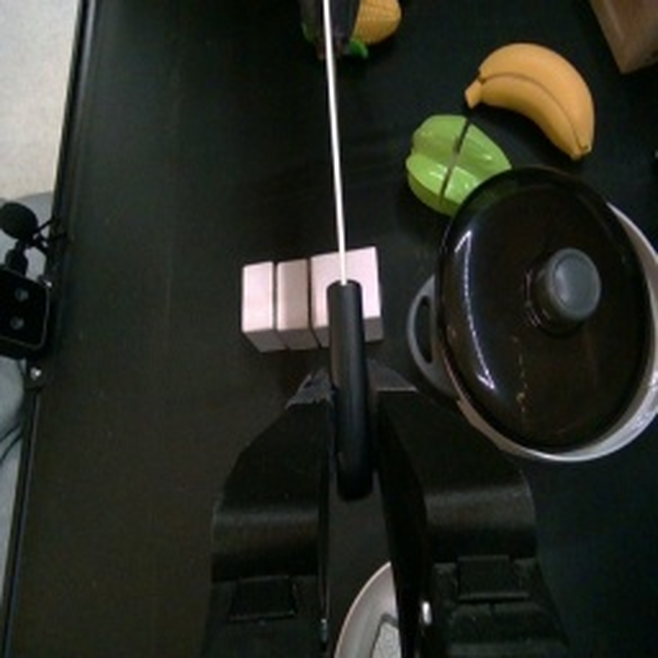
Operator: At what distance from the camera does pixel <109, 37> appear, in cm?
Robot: Approximately 46.8 centimeters.
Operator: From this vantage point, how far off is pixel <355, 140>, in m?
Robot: Approximately 0.352 meters.
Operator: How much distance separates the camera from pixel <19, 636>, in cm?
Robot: Approximately 28.4 centimeters.
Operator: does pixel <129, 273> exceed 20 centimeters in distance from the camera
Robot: Yes.
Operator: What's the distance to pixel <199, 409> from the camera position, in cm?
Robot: Approximately 30.7 centimeters.
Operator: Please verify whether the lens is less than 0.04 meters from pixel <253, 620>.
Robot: No.
